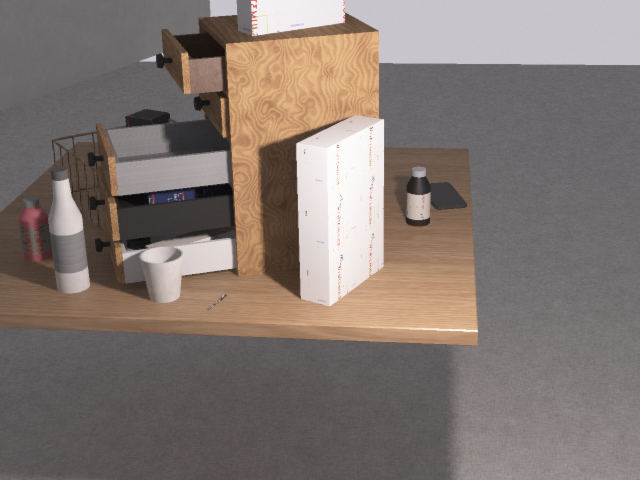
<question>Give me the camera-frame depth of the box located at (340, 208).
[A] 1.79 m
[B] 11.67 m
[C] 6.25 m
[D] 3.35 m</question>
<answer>A</answer>
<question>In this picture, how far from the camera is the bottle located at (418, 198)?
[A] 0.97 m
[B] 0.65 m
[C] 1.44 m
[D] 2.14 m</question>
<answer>D</answer>
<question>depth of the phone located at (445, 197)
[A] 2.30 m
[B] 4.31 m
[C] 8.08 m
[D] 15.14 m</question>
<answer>A</answer>
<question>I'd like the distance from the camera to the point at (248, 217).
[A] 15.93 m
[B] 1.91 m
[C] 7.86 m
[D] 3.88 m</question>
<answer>B</answer>
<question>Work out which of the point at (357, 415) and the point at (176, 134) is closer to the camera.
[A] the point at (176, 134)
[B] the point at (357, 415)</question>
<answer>A</answer>
